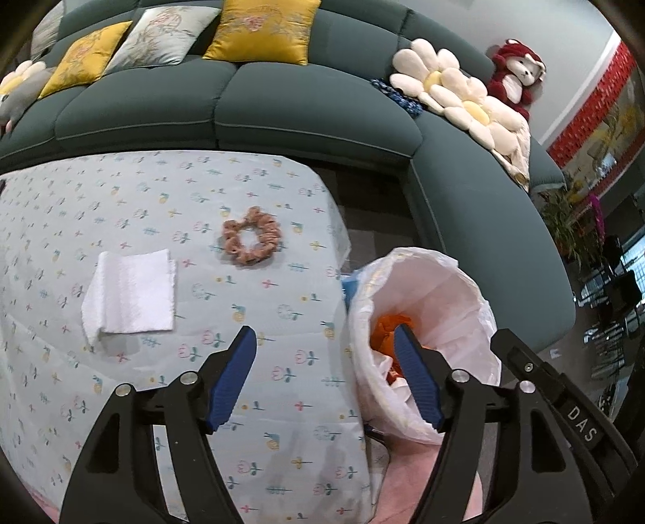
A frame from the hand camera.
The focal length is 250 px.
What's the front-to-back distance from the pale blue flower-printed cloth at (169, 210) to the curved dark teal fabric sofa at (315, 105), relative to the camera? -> Approximately 37.3 cm
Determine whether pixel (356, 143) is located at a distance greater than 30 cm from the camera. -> Yes
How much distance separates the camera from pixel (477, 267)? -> Approximately 52.5 cm
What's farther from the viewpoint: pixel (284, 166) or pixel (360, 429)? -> Pixel (284, 166)
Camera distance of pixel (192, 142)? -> Approximately 64.9 cm
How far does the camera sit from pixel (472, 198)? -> Approximately 62.0 cm
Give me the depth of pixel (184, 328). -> Approximately 22.0 cm
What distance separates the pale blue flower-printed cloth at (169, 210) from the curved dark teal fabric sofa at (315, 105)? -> Approximately 58.2 cm
